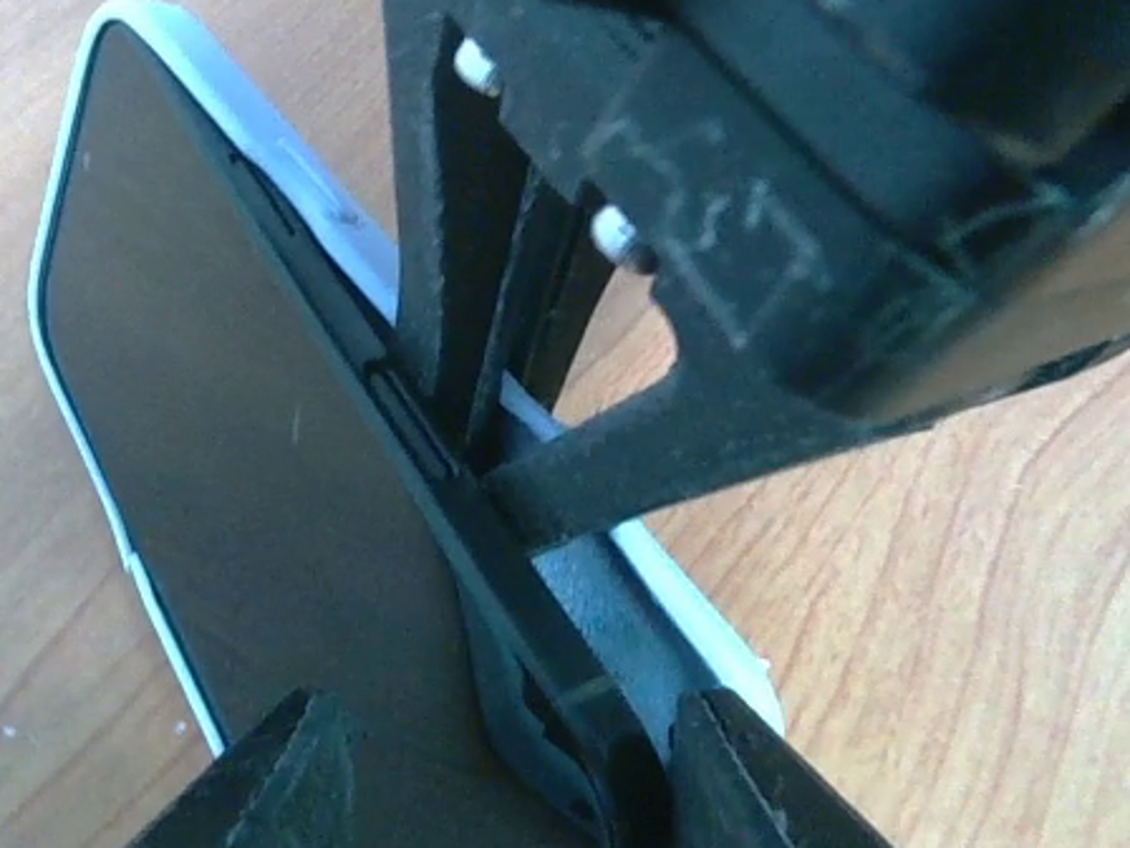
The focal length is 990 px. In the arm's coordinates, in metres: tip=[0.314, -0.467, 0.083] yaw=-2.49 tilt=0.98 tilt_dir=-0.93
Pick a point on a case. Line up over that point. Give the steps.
Case: at (694, 627)
Spot straight below the gripper: (510, 750)
Gap right in the image: about 0.019 m
Gap up in the image: about 0.012 m
Image right, in the arm's axes = (cos(yaw), sin(yaw)) = (cos(-2.49), sin(-2.49)) = (-0.795, -0.606)
Image up, in the arm's axes = (-sin(yaw), cos(yaw)) = (0.606, -0.795)
Move = gap right * image right + gap up * image up = 0.019 * (-0.795, -0.606) + 0.012 * (0.606, -0.795) = (-0.008, -0.021) m
Goal = tip + move = (0.314, -0.467) + (-0.008, -0.021) = (0.306, -0.488) m
Distance to move = sqrt((-0.008)^2 + (-0.021)^2) = 0.022 m
Lined up to begin with (within 0.02 m)? 0.022 >= 0.02, so no
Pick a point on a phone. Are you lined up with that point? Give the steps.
Phone: at (256, 513)
Spot straight below the gripper: (510, 750)
Gap right in the image: about -0.033 m
Gap up in the image: about 0.035 m
Image right, in the arm's axes = (cos(yaw), sin(yaw)) = (cos(-2.49), sin(-2.49)) = (-0.795, -0.606)
Image up, in the arm's axes = (-sin(yaw), cos(yaw)) = (0.606, -0.795)
Move = gap right * image right + gap up * image up = -0.033 * (-0.795, -0.606) + 0.035 * (0.606, -0.795) = (0.047, -0.008) m
Goal = tip + move = (0.314, -0.467) + (0.047, -0.008) = (0.361, -0.475) m
Distance to move = sqrt(0.047^2 + (-0.008)^2) = 0.048 m
Lined up (within 0.02 m)? 0.048 >= 0.02, so no
